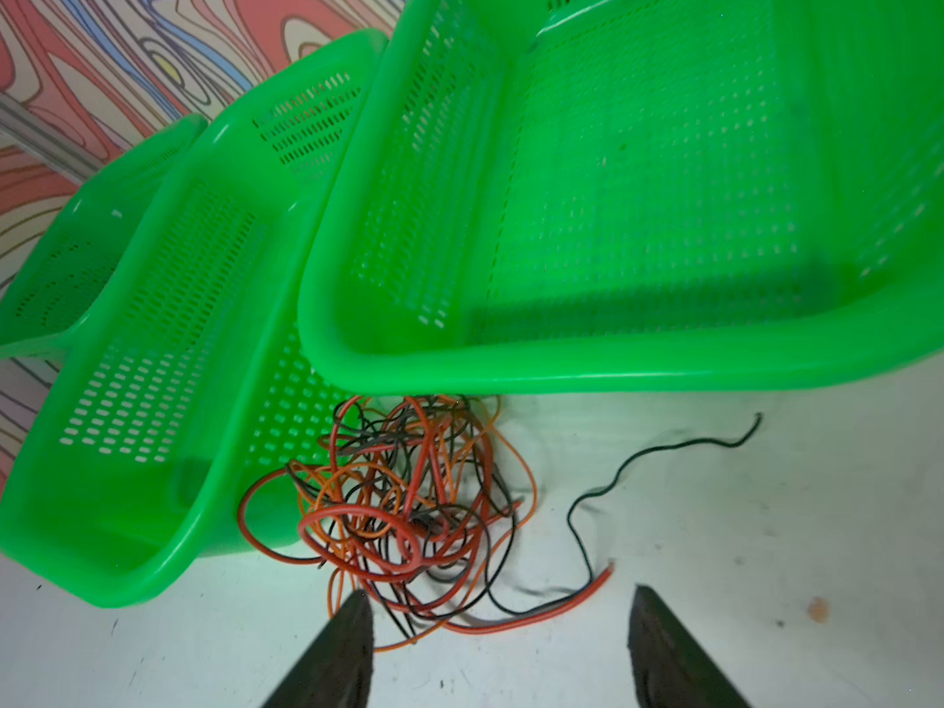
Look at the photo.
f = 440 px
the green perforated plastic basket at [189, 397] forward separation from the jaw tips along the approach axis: 0.280m
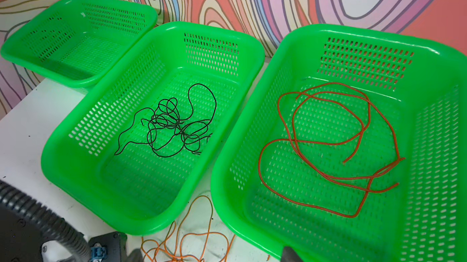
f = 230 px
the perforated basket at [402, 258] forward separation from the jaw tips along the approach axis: 0.113m
